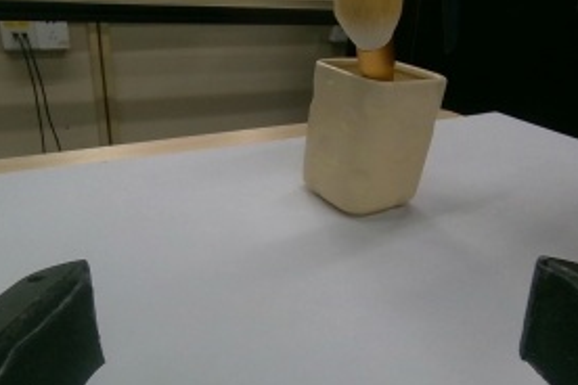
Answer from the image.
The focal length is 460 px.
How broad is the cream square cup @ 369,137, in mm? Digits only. 94
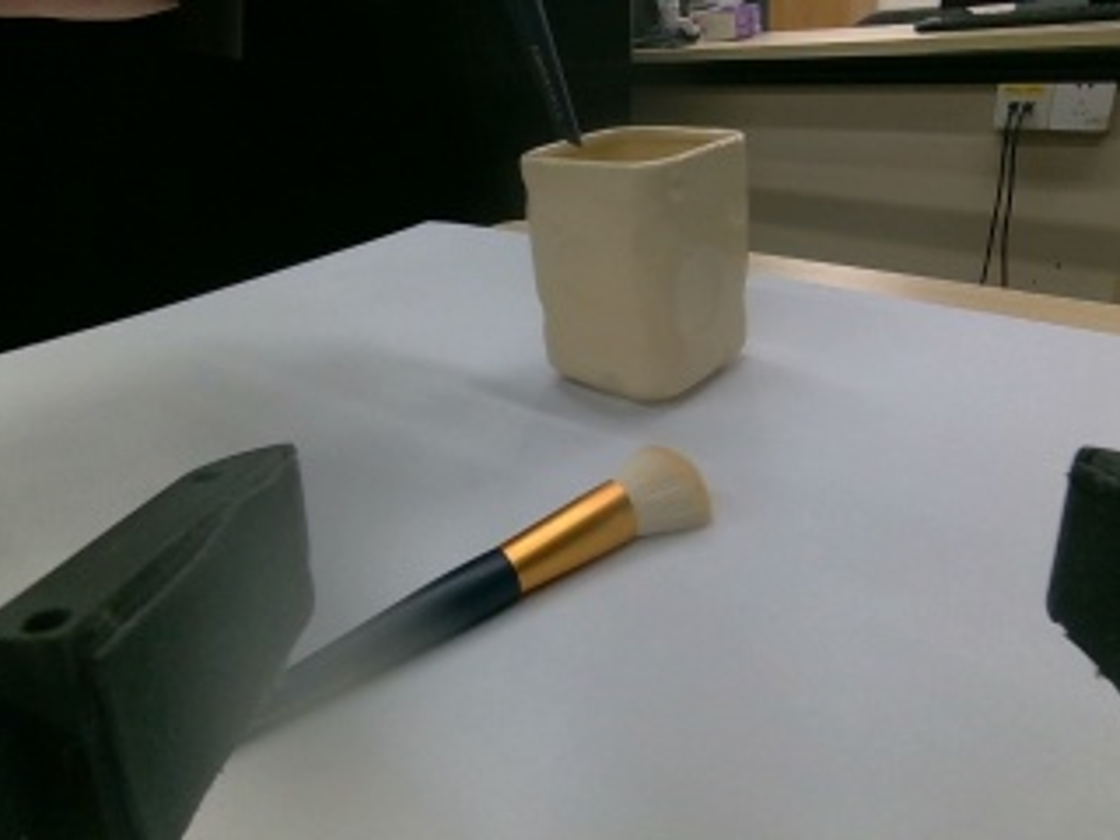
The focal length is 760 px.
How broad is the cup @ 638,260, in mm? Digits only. 98
